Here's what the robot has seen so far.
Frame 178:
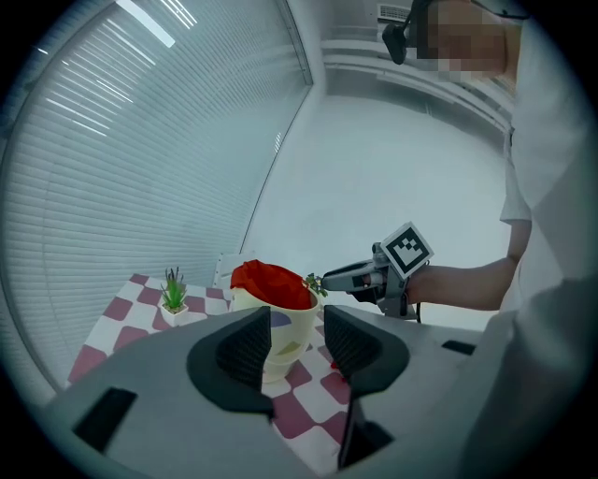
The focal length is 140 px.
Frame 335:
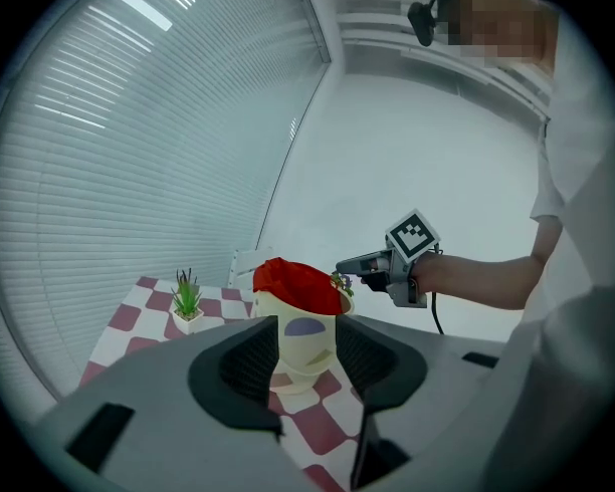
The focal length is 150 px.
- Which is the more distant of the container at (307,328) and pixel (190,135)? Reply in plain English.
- As for the container at (307,328) and pixel (190,135), the farther away is pixel (190,135).
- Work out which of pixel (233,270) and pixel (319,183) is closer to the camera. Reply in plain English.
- From the camera's viewpoint, the closer of pixel (233,270) and pixel (319,183) is pixel (233,270).
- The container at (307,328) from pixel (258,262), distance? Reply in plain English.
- The distance separating the container at (307,328) and pixel (258,262) is roughly 72.2cm.
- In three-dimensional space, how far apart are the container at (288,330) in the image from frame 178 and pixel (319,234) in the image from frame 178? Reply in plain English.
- The container at (288,330) in the image from frame 178 and pixel (319,234) in the image from frame 178 sit about 82.9cm from each other.
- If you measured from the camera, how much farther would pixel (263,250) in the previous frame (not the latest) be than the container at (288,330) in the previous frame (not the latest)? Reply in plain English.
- Subtracting the depth of the container at (288,330) in the previous frame (not the latest) from that of pixel (263,250) in the previous frame (not the latest) gives 88.7cm.
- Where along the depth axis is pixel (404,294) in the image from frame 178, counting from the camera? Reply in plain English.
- In camera coordinates, pixel (404,294) in the image from frame 178 has a depth of 20.0cm.
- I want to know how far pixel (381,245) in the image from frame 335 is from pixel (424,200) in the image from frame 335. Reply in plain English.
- The straight-line distance between pixel (381,245) in the image from frame 335 and pixel (424,200) in the image from frame 335 is 40.8cm.
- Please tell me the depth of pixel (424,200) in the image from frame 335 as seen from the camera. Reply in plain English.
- From where the picture was taken, pixel (424,200) in the image from frame 335 is about 78.6cm away.
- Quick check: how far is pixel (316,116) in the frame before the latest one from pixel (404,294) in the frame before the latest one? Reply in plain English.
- From pixel (316,116) in the frame before the latest one to pixel (404,294) in the frame before the latest one it is 154.8cm.
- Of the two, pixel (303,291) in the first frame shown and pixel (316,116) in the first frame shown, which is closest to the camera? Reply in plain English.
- Of pixel (303,291) in the first frame shown and pixel (316,116) in the first frame shown, the one in front from the camera's view is pixel (303,291) in the first frame shown.
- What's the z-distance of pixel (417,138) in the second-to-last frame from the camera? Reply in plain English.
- Pixel (417,138) in the second-to-last frame sits 85.4cm from the camera.
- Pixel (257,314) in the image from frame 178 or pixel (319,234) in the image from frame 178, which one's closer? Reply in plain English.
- From the camera's viewpoint, the closer of pixel (319,234) in the image from frame 178 and pixel (257,314) in the image from frame 178 is pixel (257,314) in the image from frame 178.
